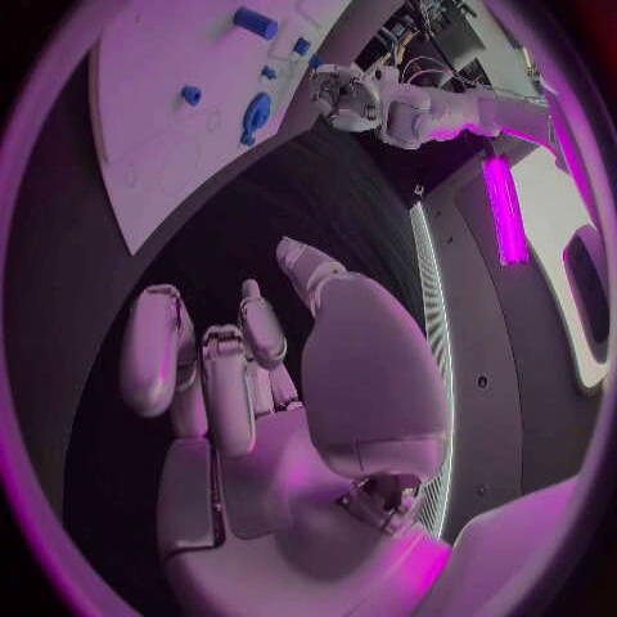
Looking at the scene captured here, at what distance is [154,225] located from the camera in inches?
6.56

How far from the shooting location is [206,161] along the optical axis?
193 mm

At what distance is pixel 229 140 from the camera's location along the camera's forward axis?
0.688 ft

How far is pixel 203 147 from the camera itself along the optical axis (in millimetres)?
167

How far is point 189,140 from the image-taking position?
13.7 centimetres

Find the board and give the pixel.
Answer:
(154,129)

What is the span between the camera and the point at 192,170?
177mm

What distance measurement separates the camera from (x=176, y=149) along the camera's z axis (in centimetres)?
12.8

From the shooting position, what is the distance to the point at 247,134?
22.8 centimetres
